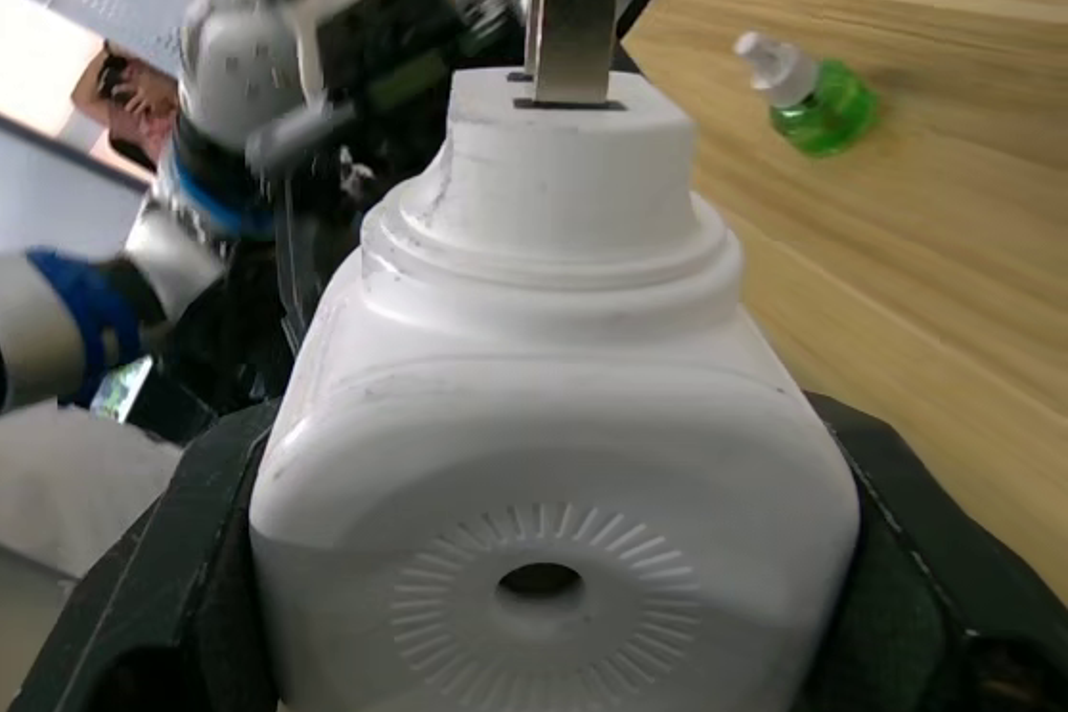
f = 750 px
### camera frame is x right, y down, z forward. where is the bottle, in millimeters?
(183, -112, 371)

